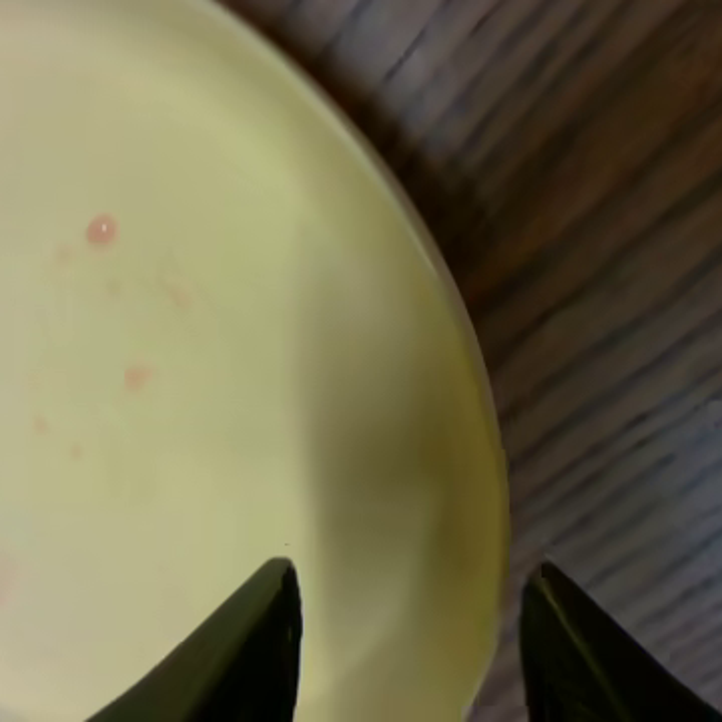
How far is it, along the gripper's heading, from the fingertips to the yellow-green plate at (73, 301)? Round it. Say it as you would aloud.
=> Four centimetres.
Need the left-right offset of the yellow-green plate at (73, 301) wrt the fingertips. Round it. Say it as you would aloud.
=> Left: six centimetres.
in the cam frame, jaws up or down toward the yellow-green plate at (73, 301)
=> Up.
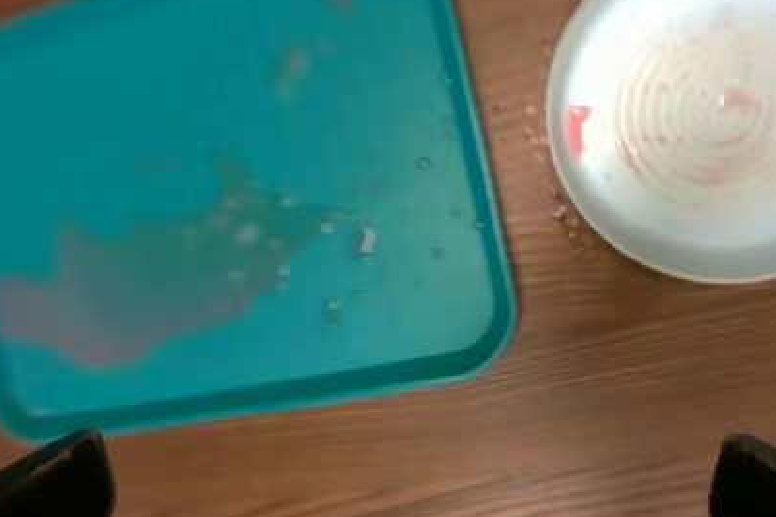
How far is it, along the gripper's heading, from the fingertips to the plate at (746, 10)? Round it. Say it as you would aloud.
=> Twenty-nine centimetres.
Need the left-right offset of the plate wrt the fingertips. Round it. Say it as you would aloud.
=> Right: eighteen centimetres.
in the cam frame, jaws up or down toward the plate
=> Up.
